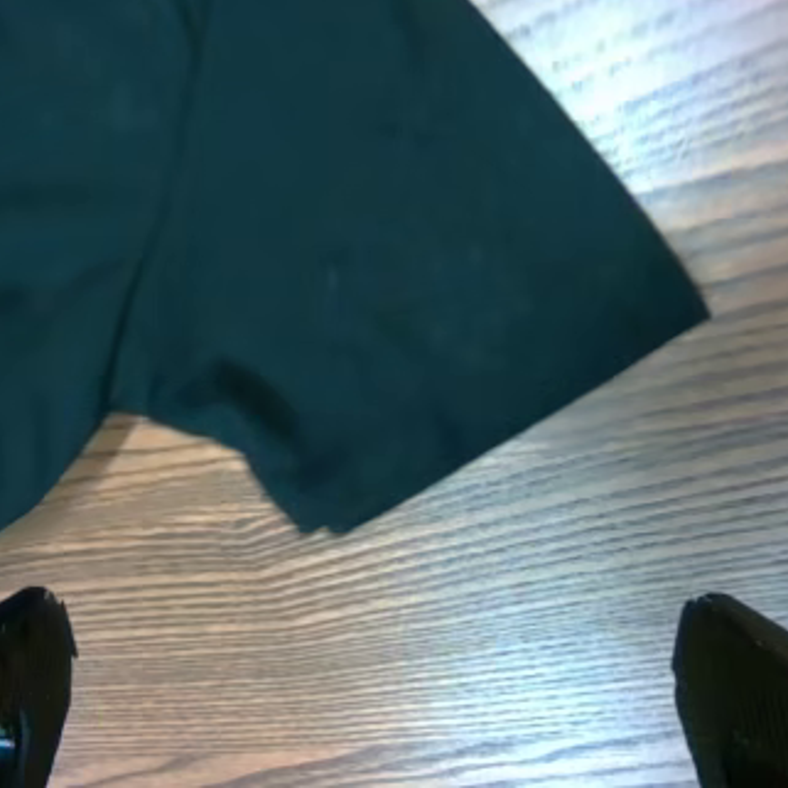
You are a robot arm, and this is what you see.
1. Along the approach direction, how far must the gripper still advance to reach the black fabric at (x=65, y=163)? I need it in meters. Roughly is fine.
0.18 m.
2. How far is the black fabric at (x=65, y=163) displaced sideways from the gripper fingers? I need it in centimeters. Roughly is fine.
10 cm left.
